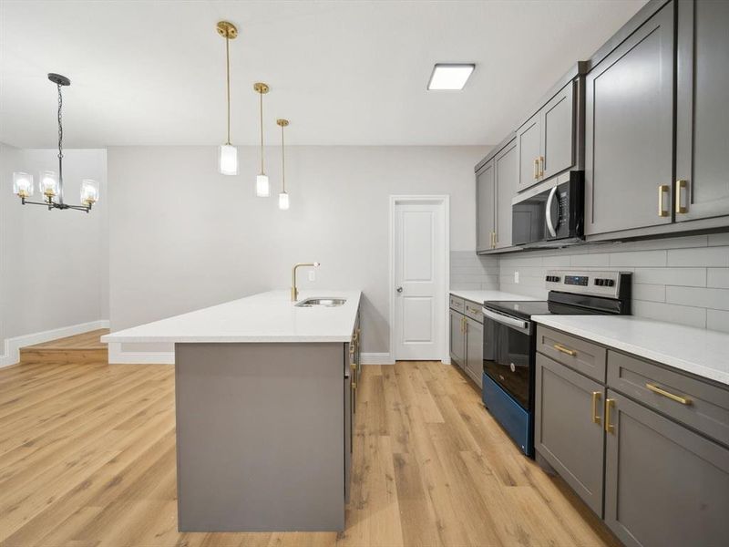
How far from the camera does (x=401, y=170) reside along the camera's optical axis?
400cm

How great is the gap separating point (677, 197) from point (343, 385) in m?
1.64

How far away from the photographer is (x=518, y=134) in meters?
2.74

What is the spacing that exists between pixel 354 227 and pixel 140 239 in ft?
8.66

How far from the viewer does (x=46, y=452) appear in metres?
2.17

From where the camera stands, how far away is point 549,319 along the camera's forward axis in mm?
1827

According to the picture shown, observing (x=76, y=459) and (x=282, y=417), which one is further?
(x=76, y=459)

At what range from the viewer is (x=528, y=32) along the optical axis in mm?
2076

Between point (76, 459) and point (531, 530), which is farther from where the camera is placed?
point (76, 459)

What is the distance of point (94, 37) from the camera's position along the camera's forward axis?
2137mm

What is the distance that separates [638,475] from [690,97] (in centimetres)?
149

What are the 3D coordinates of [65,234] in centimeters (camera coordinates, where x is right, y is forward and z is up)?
(-433, 479, 56)

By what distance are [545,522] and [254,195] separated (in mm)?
3921

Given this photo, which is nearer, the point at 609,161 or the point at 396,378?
the point at 609,161

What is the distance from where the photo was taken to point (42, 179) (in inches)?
108

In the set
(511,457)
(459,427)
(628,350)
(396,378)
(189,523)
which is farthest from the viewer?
(396,378)

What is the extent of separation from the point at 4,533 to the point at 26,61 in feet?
9.74

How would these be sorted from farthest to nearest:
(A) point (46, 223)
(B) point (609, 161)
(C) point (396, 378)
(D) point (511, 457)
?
1. (A) point (46, 223)
2. (C) point (396, 378)
3. (D) point (511, 457)
4. (B) point (609, 161)

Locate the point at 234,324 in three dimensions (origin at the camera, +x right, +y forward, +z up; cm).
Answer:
(-64, 163, -25)

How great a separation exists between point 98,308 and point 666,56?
276 inches

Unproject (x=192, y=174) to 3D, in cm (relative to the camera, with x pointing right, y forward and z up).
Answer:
(-210, 404, 121)

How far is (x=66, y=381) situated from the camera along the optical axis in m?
3.52

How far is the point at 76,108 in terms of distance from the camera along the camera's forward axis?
10.1 feet
